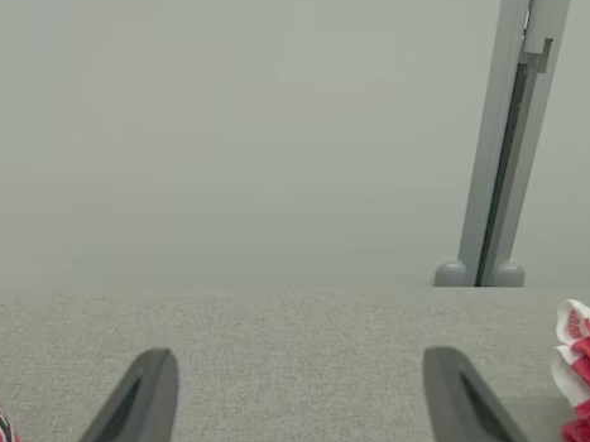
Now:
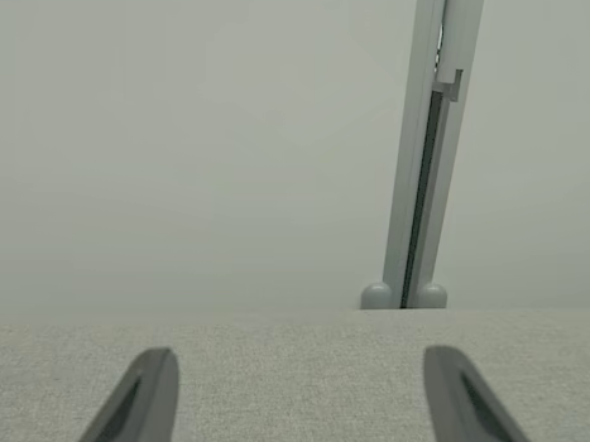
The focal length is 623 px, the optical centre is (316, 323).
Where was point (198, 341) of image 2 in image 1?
[288, 314]
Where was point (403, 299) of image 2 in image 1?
[478, 278]
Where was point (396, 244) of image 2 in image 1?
[473, 221]
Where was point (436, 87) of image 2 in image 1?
[522, 59]
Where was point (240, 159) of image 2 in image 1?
[318, 133]
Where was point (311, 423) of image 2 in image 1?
[409, 398]
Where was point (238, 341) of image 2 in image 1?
[327, 315]
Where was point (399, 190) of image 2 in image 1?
[479, 165]
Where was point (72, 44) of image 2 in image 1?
[156, 18]
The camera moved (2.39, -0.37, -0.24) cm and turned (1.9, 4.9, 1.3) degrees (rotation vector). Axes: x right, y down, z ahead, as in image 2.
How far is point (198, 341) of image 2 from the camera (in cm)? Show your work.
In image 1: (288, 314)
Lens distortion: small
Without the rotation = (288, 314) rotated by (-1.9, -4.9, -1.3) degrees = (234, 336)
Parallax in x = 234 - 198 = 36 px
Pixels from centre = 234 - 316 = -82 px
Depth = (focal length · move right - pixels from centre · move ahead) / parallax = (623 · 2.39 - (-82) · (-0.24)) / 36 = (1488.97 - 19.68) / 36 = 1469.29 / 36 = 40.8 cm
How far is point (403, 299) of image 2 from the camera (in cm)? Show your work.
In image 1: (478, 278)
Lens distortion: small
Without the rotation = (478, 278) rotated by (-1.9, -4.9, -1.3) degrees = (421, 296)
Parallax in x = 421 - 403 = 18 px
Pixels from centre = 421 - 316 = 105 px
Depth = (focal length · move right - pixels from centre · move ahead) / parallax = (623 · 2.39 - 105 · (-0.24)) / 18 = (1488.97 - (-25.2)) / 18 = 1514.17 / 18 = 84.1 cm
